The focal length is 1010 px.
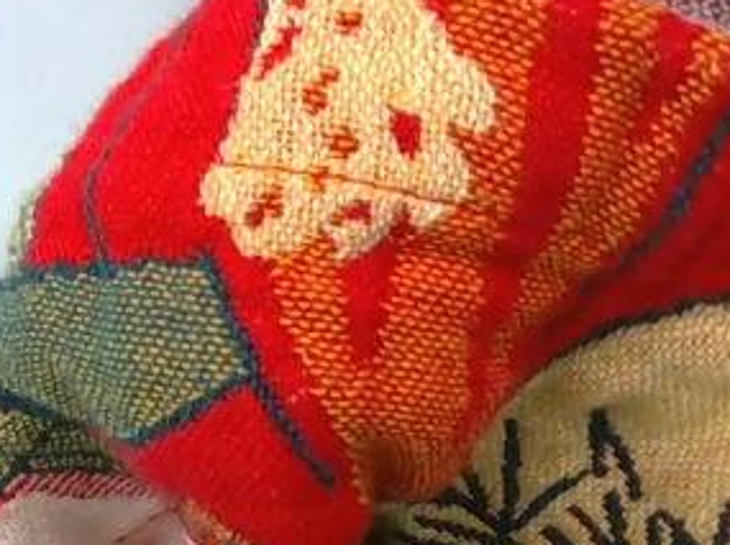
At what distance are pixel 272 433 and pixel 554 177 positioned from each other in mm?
35

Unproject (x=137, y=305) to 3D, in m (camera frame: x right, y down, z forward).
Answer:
(-0.023, 0.003, 0.098)

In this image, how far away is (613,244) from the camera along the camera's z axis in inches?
3.77

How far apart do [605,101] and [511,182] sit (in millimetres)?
11

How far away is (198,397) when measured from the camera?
0.319 feet

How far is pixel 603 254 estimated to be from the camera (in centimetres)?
9.6

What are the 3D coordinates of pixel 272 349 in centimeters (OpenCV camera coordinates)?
(-0.9, 0.7, 9.4)

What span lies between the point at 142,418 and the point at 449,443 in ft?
0.101

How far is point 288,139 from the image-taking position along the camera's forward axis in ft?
0.306

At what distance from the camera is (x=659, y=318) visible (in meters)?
0.103

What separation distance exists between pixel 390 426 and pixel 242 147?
0.030m

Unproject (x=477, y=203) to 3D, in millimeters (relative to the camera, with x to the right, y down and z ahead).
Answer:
(10, -6, 92)

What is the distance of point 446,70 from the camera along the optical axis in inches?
3.59

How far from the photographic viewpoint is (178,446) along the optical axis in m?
0.099

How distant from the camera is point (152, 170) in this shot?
98mm

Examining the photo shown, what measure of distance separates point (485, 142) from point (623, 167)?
0.013 metres

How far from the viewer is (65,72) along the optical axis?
702 mm
